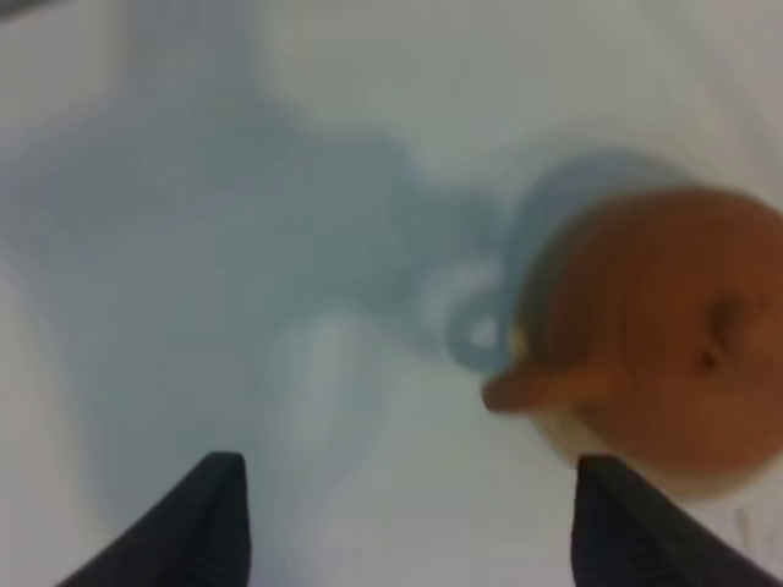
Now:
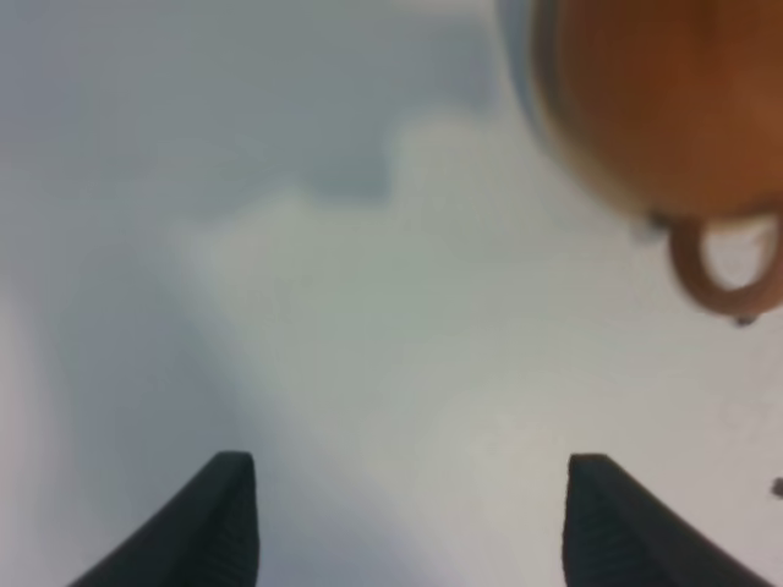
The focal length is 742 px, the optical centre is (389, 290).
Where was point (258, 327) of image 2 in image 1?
[303, 562]
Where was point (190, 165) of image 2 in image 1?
[255, 425]
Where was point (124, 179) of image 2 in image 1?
[204, 436]
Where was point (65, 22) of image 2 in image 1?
[172, 321]
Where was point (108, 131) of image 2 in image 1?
[195, 400]
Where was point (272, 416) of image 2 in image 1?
out of view
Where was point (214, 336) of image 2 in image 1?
[266, 570]
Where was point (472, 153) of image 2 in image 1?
[481, 414]
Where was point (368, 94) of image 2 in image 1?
[396, 369]
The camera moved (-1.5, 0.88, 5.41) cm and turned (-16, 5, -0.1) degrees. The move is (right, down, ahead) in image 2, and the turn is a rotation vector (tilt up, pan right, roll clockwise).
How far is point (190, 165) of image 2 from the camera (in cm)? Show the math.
Same point in image 1: (255, 425)
Lens distortion: small
Without the rotation = (255, 425) rotated by (16, -5, 0.1) degrees = (188, 216)
Parallax in y = 216 − 165 = 51 px
Pixels from centre = 216 − 290 = -74 px
Depth = (focal length × move down − pixels from centre × move ahead) / parallax = (742 × 0.88 − (-74) × 5.41) / 51 = (652.96 − (-400.34)) / 51 = 1053.3 / 51 = 20.7 cm
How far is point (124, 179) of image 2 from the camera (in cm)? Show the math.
Same point in image 1: (204, 436)
Lens distortion: small
Without the rotation = (204, 436) rotated by (16, -5, 0.1) degrees = (137, 227)
Parallax in y = 227 − 179 = 48 px
Pixels from centre = 227 − 290 = -63 px
Depth = (focal length × move down − pixels from centre × move ahead) / parallax = (742 × 0.88 − (-63) × 5.41) / 48 = (652.96 − (-340.83)) / 48 = 993.79 / 48 = 20.7 cm
